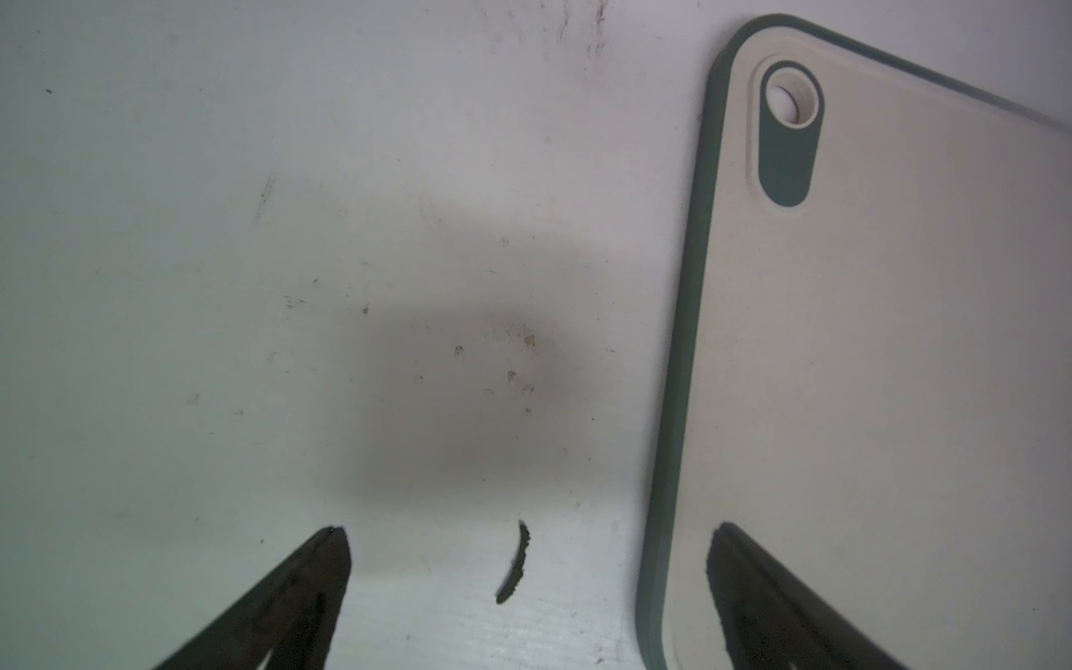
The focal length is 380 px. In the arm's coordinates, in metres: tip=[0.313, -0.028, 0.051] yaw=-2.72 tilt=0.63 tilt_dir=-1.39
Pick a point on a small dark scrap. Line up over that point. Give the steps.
Small dark scrap: at (508, 587)
Where the gripper would land: (513, 495)
Gap right in the picture ≈ -0.001 m
Gap up in the picture ≈ -0.029 m
Picture right, in the arm's axes = (cos(yaw), sin(yaw)) = (cos(-2.72), sin(-2.72)) = (-0.912, -0.409)
Picture up, in the arm's axes = (-sin(yaw), cos(yaw)) = (0.409, -0.912)
Move = gap right × picture right + gap up × picture up = -0.001 × (-0.912, -0.409) + (-0.029) × (0.409, -0.912) = (-0.011, 0.027) m
Target = tip + move = (0.313, -0.028) + (-0.011, 0.027) = (0.302, -0.001) m
Length of the move = √((-0.011)² + 0.027²) = 0.029 m
Lined up to begin with (within 0.02 m)? 0.029 ≥ 0.02, so no
